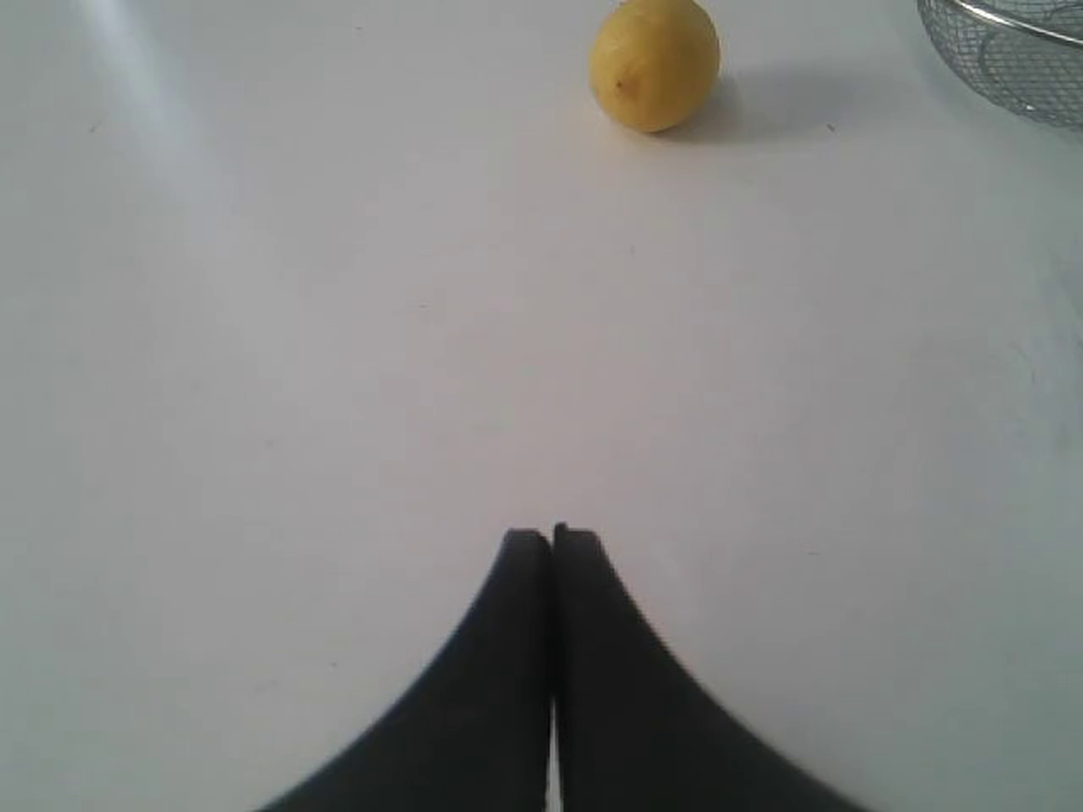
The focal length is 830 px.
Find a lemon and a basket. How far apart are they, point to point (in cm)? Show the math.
Lemon: at (655, 63), depth ≈ 34.9 cm
Basket: at (1012, 49), depth ≈ 35.1 cm
Gap in the image plane ≈ 14.9 cm
Depth gap = 35.1 - 34.9 = 0.2 cm
Straight-line distance = √(gap in the image plane² + depth gap²) = √(14.9² + 0.2²) = 14.9 cm
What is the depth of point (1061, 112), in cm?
36.8
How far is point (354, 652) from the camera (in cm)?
23.2
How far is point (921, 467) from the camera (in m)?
0.26
